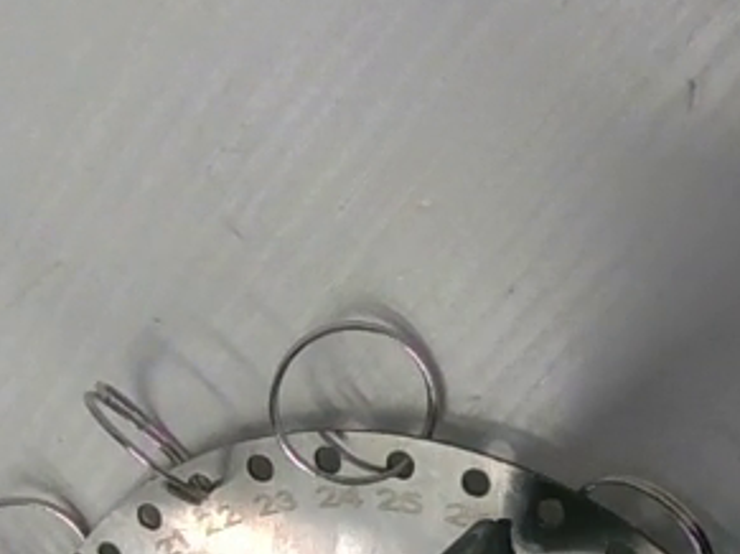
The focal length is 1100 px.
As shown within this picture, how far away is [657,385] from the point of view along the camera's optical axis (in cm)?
14.6

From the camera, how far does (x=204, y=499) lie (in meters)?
0.182

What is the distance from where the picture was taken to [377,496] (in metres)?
0.168

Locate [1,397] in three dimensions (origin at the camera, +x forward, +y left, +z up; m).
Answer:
(0.194, 0.057, -0.020)

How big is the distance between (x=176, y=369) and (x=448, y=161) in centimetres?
5.6

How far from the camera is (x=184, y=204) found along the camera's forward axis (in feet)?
0.560

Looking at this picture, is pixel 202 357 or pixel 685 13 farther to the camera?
pixel 202 357

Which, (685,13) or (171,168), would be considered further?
(171,168)

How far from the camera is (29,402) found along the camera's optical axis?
0.191 m

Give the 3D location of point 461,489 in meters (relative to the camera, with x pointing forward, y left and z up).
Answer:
(0.162, -0.013, -0.031)

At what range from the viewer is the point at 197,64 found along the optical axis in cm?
16.5

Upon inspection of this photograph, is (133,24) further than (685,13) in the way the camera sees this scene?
Yes

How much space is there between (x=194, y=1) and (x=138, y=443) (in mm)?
68

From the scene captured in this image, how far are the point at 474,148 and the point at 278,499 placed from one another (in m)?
0.064

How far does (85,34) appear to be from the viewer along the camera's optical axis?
0.561 ft

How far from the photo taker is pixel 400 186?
15.6cm

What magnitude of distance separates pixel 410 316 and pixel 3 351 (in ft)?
0.228

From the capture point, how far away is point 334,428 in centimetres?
16.9

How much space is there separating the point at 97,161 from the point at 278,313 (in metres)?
0.034

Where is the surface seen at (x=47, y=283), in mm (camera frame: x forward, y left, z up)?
(184, 47, -2)

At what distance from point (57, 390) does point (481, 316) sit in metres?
0.073
